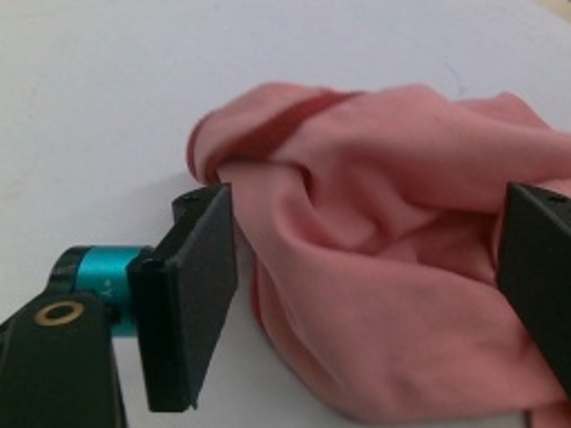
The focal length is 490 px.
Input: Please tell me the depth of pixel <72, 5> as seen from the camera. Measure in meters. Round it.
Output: about 0.30 m
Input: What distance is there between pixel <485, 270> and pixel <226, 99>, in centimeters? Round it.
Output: about 16 cm
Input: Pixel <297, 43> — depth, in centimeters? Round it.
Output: about 31 cm
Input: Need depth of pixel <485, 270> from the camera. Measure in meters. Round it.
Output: about 0.19 m
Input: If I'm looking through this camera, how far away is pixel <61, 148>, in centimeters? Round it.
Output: about 22 cm
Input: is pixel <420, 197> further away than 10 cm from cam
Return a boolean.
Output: true
